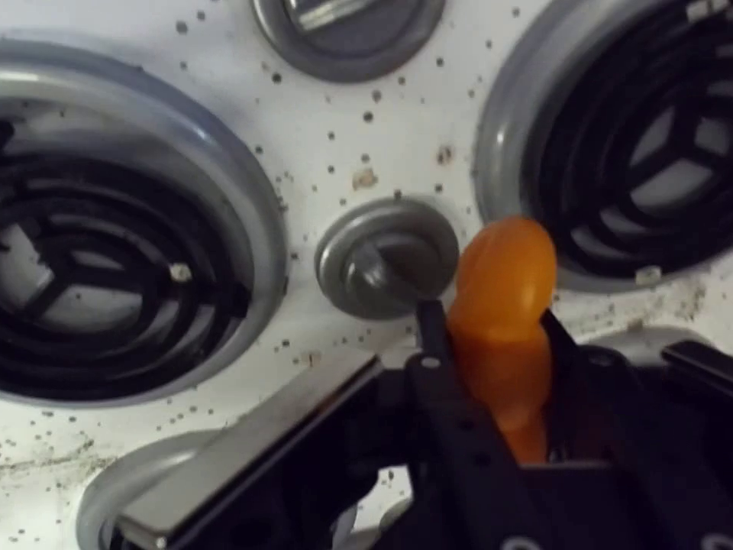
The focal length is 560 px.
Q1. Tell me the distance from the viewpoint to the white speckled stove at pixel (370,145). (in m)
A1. 0.176m

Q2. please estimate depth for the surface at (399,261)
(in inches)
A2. 7.8in

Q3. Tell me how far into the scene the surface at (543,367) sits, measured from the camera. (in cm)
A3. 13.2cm

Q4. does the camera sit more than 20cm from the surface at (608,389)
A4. nope

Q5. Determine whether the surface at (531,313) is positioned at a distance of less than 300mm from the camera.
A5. yep

